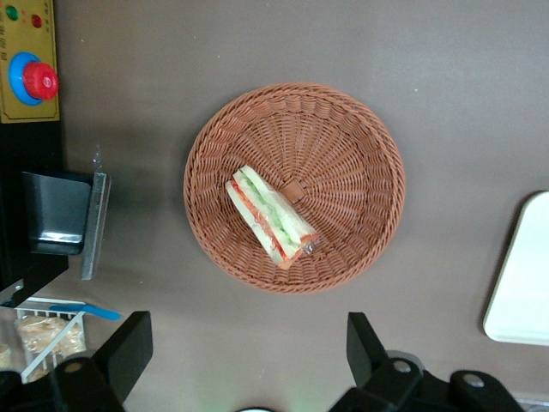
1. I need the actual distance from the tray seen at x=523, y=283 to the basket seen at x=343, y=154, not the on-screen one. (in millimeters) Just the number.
369
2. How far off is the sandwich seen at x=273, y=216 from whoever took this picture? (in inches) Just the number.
16.4
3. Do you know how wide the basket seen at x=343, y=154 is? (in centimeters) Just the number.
29.3
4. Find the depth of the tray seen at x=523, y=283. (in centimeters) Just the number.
53.4
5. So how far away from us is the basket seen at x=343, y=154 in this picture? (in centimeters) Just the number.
46.5
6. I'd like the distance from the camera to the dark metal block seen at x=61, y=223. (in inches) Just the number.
17.7
